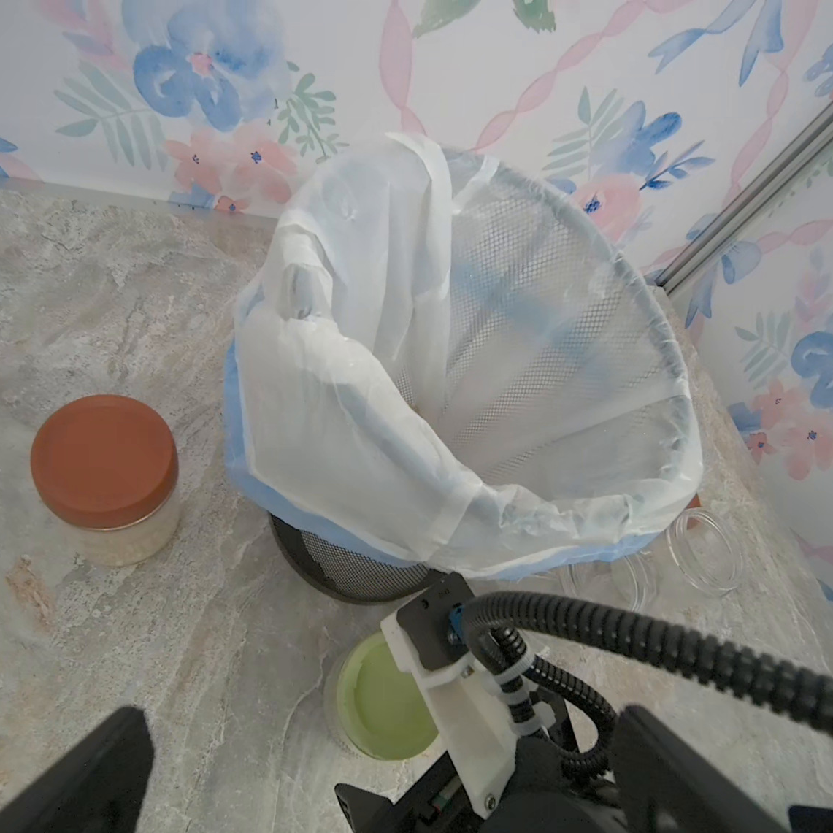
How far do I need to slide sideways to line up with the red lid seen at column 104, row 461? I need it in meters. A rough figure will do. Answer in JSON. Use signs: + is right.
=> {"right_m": -0.18}
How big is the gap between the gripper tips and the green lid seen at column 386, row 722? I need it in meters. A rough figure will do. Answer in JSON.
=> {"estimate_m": 0.27}
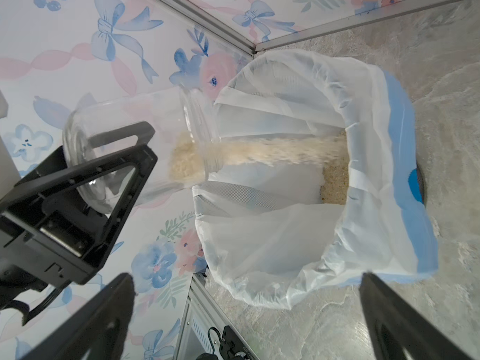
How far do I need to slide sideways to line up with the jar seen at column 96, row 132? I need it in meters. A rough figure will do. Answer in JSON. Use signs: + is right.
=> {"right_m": -0.12}
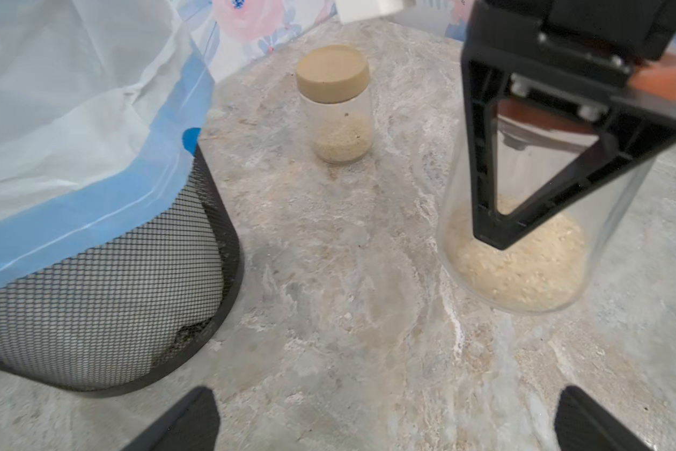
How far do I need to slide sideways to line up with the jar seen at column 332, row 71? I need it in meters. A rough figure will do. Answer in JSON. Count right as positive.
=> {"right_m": -0.06}
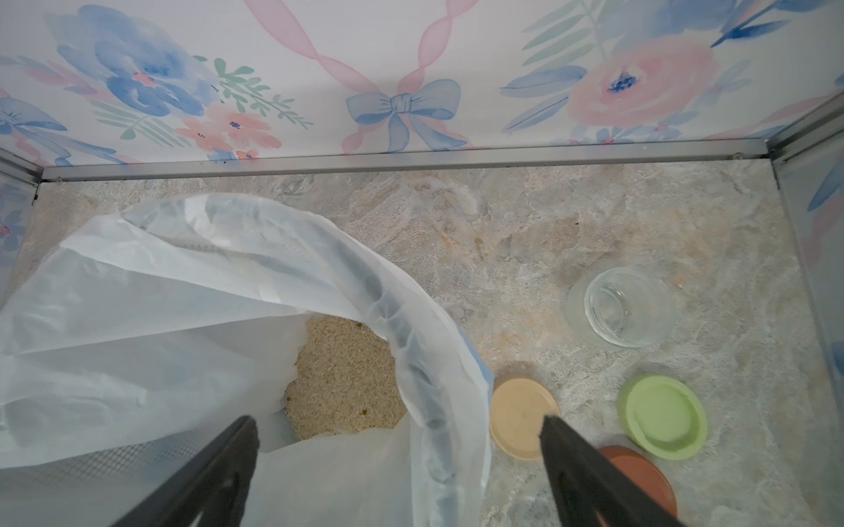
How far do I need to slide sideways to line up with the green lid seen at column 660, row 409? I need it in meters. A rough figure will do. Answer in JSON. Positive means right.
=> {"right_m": 0.29}
